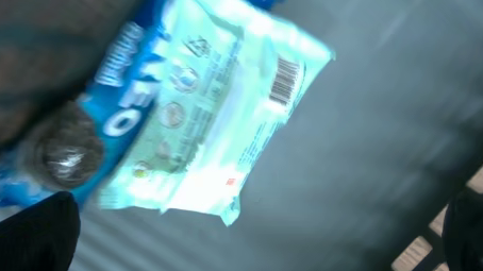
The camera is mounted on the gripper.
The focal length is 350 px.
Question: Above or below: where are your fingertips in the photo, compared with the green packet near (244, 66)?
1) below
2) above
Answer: 1) below

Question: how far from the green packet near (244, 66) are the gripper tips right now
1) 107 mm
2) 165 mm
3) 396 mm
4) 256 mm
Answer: 1) 107 mm

